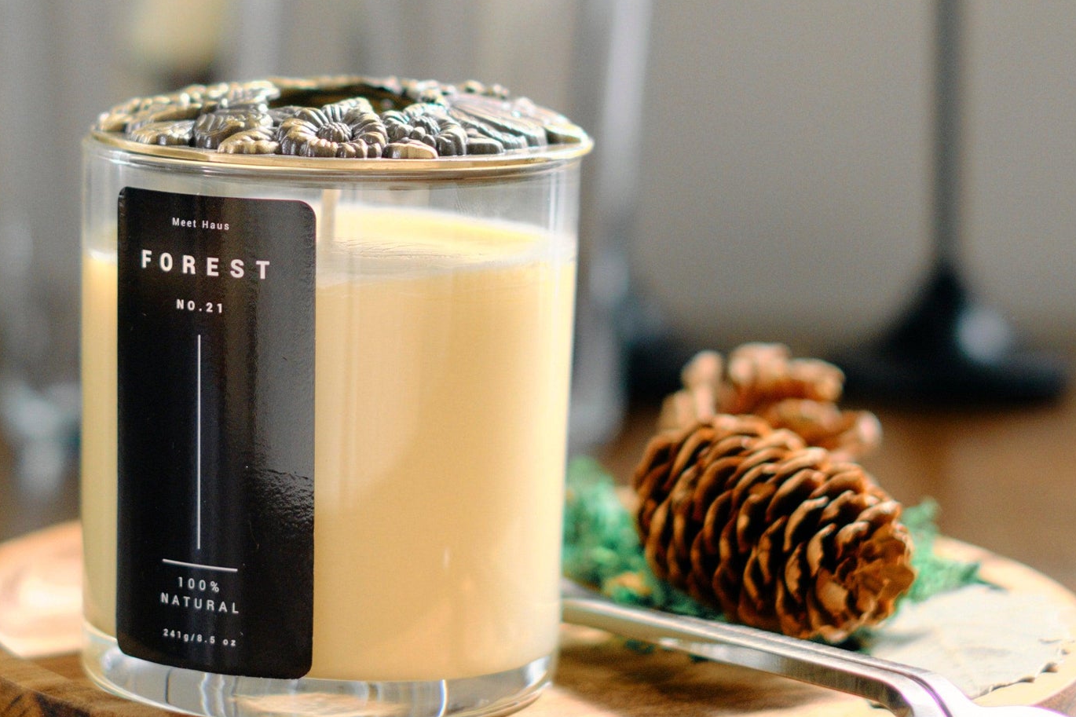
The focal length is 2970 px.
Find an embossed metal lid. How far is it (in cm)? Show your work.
Location: (345, 126)
Opposite edges: (98, 122), (588, 140)
Apparent size = √((588 - 98)² + (140 - 122)²) = 490 px
Physical size ≈ 8.1 cm
Distance from the camera = focal length · physical size / apparent size = 2970 · 8.1 / 490 = 49.1 cm
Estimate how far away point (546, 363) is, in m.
0.50
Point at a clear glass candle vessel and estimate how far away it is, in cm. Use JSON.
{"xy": [326, 426], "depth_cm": 47.5}
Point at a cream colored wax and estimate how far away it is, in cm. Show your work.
Location: (404, 442)
Opposite edges: (404, 208), (404, 676)
Apparent size = 676 - 208 = 468 px
Physical size ≈ 7.6 cm
Distance from the camera = focal length · physical size / apparent size = 2970 · 7.6 / 468 = 48.2 cm
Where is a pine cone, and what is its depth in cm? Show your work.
Location: (772, 529)
Opposite edges: (641, 465), (903, 590)
Apparent size = √((903 - 641)² + (590 - 465)²) = 290 px
Physical size ≈ 5.1 cm
Distance from the camera = focal length · physical size / apparent size = 2970 · 5.1 / 290 = 52.2 cm
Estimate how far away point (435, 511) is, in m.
0.48
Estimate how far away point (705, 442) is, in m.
0.54
